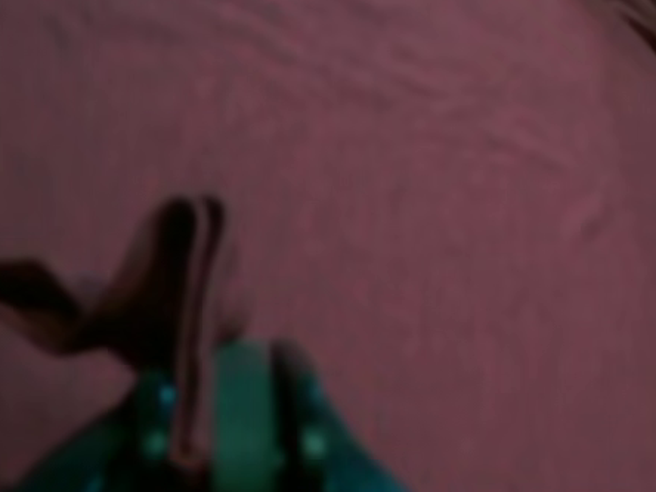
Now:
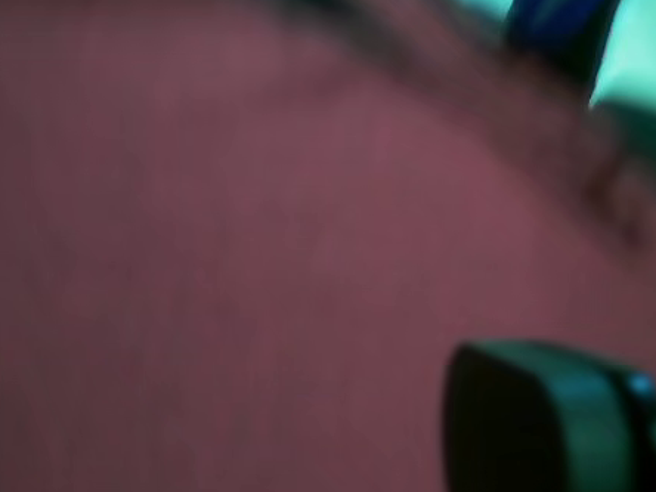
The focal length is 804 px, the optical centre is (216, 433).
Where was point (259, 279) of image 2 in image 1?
[310, 81]
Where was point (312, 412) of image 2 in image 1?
[365, 229]
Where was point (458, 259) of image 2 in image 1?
[522, 85]
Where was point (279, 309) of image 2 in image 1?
[332, 116]
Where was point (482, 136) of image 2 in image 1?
out of view
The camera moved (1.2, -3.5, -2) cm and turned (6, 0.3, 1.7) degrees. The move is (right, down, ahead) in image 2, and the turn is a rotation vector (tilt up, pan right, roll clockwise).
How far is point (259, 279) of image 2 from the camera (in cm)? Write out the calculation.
In image 1: (310, 81)
Lens distortion: small
Without the rotation = (310, 81) rotated by (-6, -0.3, -1.7) degrees = (293, 175)
Parallax in y = 175 − 279 = -104 px
Pixels from centre = 175 − 433 = -258 px
Depth = (focal length × move down − pixels from centre × move ahead) / parallax = (804 × (-3.5) − (-258) × (-2)) / (-104) = (-2814 − 516) / (-104) = -3330 / (-104) = 32.0 cm
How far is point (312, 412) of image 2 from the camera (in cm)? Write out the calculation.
In image 1: (365, 229)
Lens distortion: small
Without the rotation = (365, 229) rotated by (-6, -0.3, -1.7) degrees = (353, 313)
Parallax in y = 313 − 412 = -99 px
Pixels from centre = 313 − 433 = -120 px
Depth = (focal length × move down − pixels from centre × move ahead) / parallax = (804 × (-3.5) − (-120) × (-2)) / (-99) = (-2814 − 240) / (-99) = -3054 / (-99) = 30.8 cm
